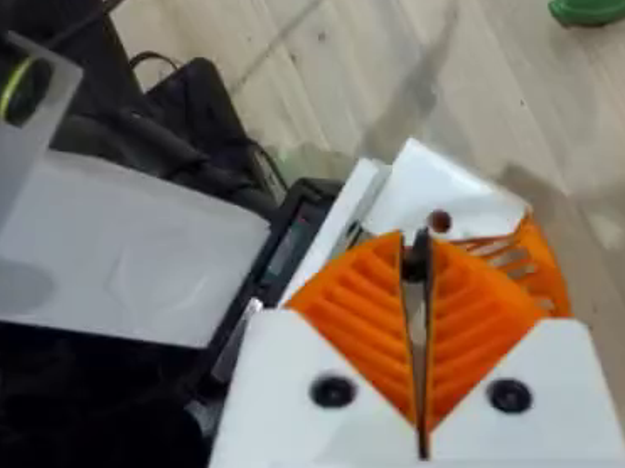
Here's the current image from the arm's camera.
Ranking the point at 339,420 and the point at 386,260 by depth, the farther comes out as the point at 386,260.
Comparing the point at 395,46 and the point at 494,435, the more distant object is the point at 395,46.
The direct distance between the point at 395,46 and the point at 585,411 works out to 35cm.
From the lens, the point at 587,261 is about 36cm away.
